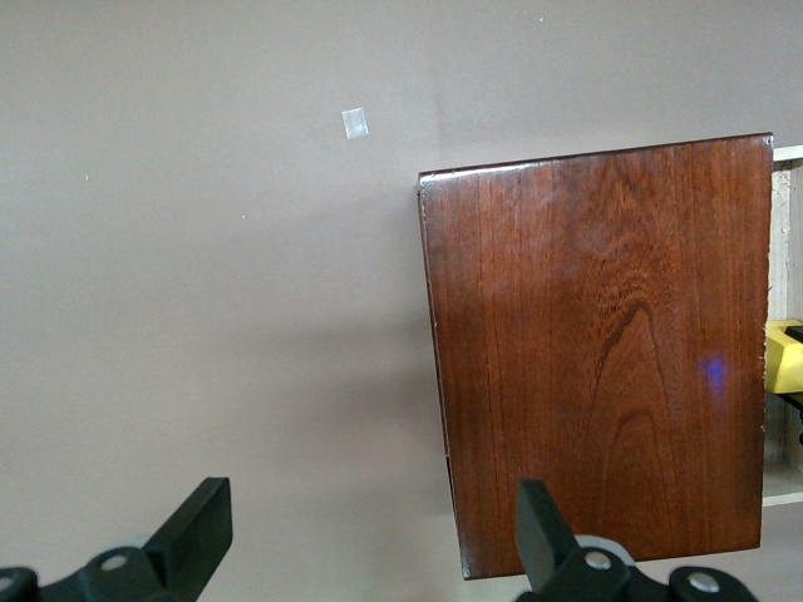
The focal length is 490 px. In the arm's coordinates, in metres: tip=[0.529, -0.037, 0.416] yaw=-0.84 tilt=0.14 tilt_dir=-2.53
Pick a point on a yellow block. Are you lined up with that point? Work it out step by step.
Yellow block: pixel (784, 351)
Spot straight below the gripper: (402, 280)
Gap right in the picture: about 0.331 m
Gap up in the picture: about -0.038 m
Picture right, in the arm's axes = (cos(yaw), sin(yaw)) = (cos(-0.84), sin(-0.84)) = (0.667, -0.745)
Picture up, in the arm's axes = (-sin(yaw), cos(yaw)) = (0.745, 0.667)
Move = gap right * picture right + gap up * picture up = 0.331 * (0.667, -0.745) + (-0.038) * (0.745, 0.667) = (0.192, -0.272) m
New position = tip + move = (0.529, -0.037) + (0.192, -0.272) = (0.721, -0.309) m
Distance to move = sqrt(0.192^2 + (-0.272)^2) = 0.333 m
Lined up (within 0.02 m)? 0.333 >= 0.02, so no
